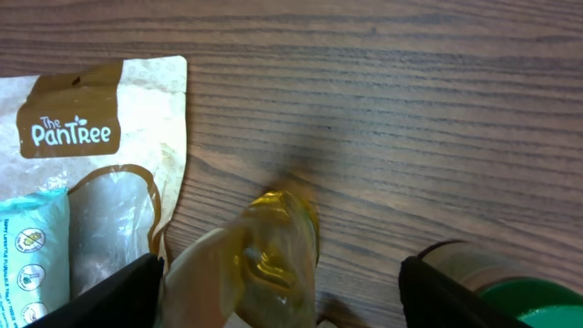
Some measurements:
(1) Where is the brown-and-cream snack pouch @ <94, 124> left-right relative to the gripper fingers, and how far? (in inches) Answer in a sentence.
Solution: The arm's lateral step to align the jaws with the brown-and-cream snack pouch @ <94, 124> is 5.0 inches to the left.
(2) How far is it, along the gripper's heading, from the fingertips to the green-lidded jar @ <529, 297>? (in inches) Answer in a sentence.
Solution: Along where the gripper points, the separation between its tips and the green-lidded jar @ <529, 297> is 0.3 inches.
(3) How far to go forward till I'm level with the brown-and-cream snack pouch @ <94, 124>? (in inches) Answer in a sentence.
Solution: The along-axis distance from the fingertips to the brown-and-cream snack pouch @ <94, 124> works out to 4.4 inches.
(4) Do I correct left or right to get aligned with the green-lidded jar @ <529, 297>? Answer in a sentence.
Solution: Relative to my fingers, the green-lidded jar @ <529, 297> is on my right.
